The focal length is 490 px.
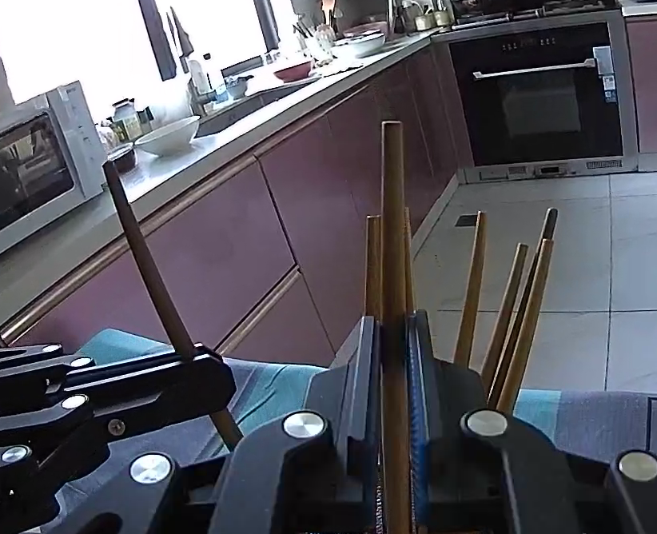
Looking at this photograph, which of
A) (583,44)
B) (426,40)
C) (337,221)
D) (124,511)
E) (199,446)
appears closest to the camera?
(124,511)

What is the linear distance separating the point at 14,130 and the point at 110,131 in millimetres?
569

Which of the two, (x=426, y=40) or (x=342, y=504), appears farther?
(x=426, y=40)

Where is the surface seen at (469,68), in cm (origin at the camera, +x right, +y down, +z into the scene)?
(61.7, -87.7, 198.3)

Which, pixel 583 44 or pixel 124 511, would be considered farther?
pixel 583 44

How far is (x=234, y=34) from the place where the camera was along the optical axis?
196.1 cm

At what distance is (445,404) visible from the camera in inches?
3.55

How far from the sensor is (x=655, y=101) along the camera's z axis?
1.641 metres

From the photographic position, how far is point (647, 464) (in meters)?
0.062

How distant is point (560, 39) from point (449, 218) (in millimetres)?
921

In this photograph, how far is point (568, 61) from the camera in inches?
68.55

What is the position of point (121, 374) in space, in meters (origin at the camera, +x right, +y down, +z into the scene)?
(-0.063, 0.033, 0.137)

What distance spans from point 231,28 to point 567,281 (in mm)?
1701

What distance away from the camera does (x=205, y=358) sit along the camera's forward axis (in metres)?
0.143

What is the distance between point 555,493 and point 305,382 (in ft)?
1.080

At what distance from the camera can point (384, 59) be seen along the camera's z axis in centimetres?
160.5

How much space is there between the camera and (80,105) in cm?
87.2

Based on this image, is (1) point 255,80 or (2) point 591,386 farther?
(1) point 255,80

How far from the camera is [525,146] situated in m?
2.073

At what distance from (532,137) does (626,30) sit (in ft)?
2.184

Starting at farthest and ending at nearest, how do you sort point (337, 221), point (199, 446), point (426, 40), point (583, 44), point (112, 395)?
point (426, 40) → point (583, 44) → point (337, 221) → point (199, 446) → point (112, 395)

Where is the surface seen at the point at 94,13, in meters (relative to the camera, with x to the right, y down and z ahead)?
(-0.806, -0.799, 1.337)

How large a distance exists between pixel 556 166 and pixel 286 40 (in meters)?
1.395
